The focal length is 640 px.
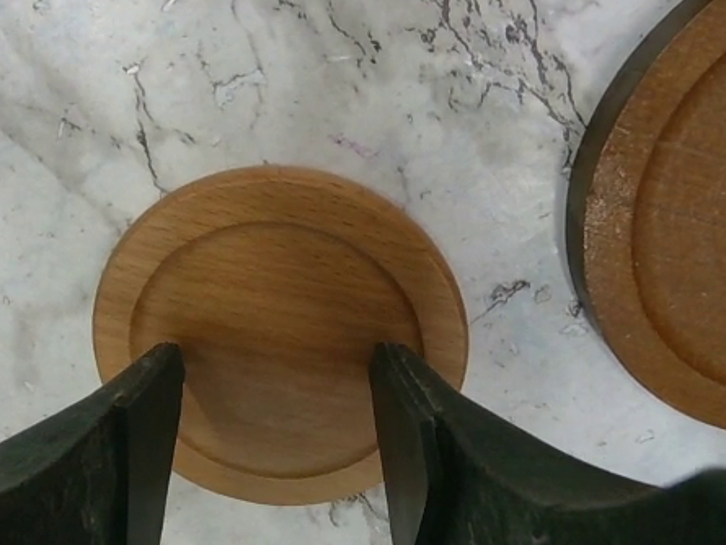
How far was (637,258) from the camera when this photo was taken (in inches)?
5.49

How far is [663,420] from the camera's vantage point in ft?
0.55

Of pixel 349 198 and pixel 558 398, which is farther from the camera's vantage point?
pixel 558 398

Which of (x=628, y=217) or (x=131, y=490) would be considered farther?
(x=628, y=217)

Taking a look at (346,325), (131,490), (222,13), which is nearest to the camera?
(131,490)

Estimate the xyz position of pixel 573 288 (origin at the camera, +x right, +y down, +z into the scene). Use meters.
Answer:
(0.048, 0.004, 0.153)

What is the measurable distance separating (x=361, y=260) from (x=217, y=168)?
0.04 meters

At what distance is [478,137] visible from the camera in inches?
5.47

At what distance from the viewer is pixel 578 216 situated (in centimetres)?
13.9

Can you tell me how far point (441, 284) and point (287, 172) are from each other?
0.04 metres

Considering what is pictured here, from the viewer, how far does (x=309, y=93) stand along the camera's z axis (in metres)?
0.14

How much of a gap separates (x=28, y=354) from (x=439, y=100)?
0.393 ft

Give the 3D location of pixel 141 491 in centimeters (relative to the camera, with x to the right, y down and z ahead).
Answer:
(-3.8, 3.7, 10.6)

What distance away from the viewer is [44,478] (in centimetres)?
7.1

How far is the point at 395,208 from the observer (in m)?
0.14

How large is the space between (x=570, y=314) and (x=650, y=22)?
6.4 centimetres

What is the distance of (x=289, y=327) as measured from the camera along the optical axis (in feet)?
0.49

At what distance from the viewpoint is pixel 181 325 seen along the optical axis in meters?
0.15

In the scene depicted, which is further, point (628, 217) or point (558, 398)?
point (558, 398)

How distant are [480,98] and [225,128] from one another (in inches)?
2.13

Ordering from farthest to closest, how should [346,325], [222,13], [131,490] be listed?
[346,325]
[222,13]
[131,490]

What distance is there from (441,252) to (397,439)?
4.9cm

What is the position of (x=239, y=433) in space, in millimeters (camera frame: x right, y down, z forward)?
(-32, 41, 161)
